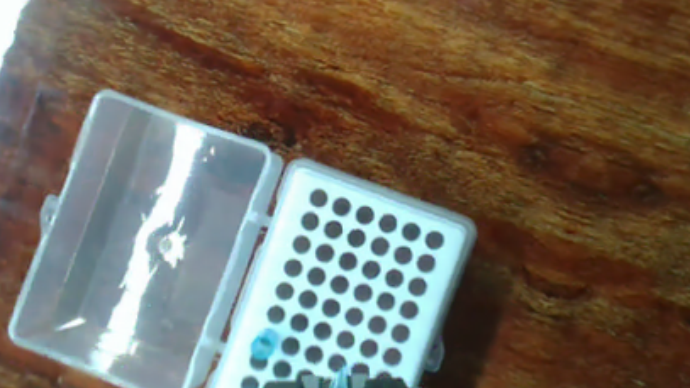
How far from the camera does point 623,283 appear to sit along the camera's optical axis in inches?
15.06

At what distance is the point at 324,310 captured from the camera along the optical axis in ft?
1.07

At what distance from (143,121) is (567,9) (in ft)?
0.72

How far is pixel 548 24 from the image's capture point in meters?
0.38

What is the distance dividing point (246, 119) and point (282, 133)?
0.02m

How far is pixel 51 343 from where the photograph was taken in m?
0.38

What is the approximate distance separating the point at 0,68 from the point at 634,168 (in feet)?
1.05

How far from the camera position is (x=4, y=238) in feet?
1.26

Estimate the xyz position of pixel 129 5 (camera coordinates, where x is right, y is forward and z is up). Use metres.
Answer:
(-0.108, 0.383, 0.094)

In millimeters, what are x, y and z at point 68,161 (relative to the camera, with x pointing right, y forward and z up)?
(-138, 383, 16)

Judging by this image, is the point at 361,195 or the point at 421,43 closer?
the point at 361,195

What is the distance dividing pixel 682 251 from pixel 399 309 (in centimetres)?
15.7

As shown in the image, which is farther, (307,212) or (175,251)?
(175,251)

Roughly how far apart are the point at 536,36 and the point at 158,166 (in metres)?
0.20

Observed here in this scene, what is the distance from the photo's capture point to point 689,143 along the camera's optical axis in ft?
1.25

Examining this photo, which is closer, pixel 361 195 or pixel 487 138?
pixel 361 195

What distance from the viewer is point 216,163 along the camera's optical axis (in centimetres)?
38.2

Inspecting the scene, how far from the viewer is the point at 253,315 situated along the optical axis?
1.068ft

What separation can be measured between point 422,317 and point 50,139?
205mm

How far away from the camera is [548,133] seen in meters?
0.38

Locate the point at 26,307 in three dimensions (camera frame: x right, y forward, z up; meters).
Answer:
(-0.158, 0.383, -0.056)
